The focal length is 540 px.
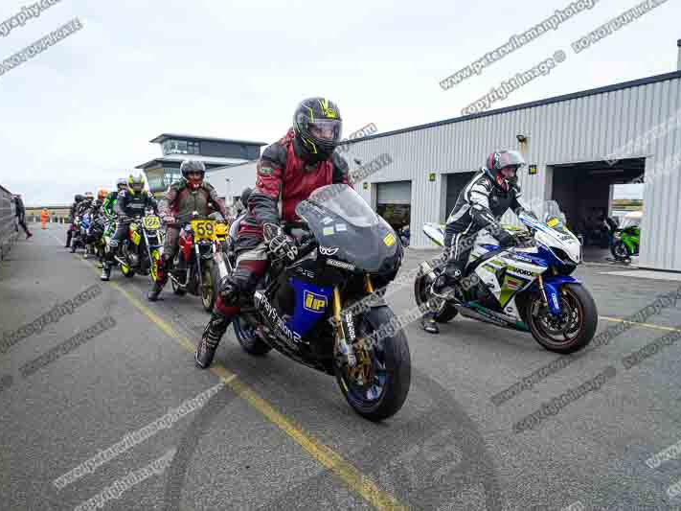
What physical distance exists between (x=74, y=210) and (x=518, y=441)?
65.2ft

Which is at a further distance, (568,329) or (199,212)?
(199,212)

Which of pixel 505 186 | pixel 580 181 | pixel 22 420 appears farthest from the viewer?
pixel 580 181

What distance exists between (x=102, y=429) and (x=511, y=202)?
4.93 meters

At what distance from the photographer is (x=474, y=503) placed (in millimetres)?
2612

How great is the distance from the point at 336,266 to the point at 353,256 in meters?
0.14

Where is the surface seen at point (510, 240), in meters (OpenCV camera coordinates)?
(1.78, -0.16, 5.63)

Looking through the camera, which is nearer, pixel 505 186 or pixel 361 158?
pixel 505 186

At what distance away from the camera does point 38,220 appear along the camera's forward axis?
6928 centimetres

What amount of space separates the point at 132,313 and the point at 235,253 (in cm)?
310

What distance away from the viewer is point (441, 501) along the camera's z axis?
2.62 metres

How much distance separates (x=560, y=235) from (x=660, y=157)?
35.7 feet

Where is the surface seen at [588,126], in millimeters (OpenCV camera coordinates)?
(7258, -3785, 15778)

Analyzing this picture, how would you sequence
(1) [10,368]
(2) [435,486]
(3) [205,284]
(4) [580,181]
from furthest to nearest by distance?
(4) [580,181], (3) [205,284], (1) [10,368], (2) [435,486]

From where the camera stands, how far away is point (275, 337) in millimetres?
4149

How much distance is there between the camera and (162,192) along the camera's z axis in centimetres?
7456

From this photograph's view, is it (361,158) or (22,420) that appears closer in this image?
(22,420)

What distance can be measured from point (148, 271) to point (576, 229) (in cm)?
1977

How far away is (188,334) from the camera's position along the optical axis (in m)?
6.16

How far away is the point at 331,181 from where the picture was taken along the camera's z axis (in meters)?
4.43

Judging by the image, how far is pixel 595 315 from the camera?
5116 mm

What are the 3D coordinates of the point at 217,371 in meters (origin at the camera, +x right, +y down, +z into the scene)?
(-1.09, 1.03, 4.76)

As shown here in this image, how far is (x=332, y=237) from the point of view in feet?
11.4
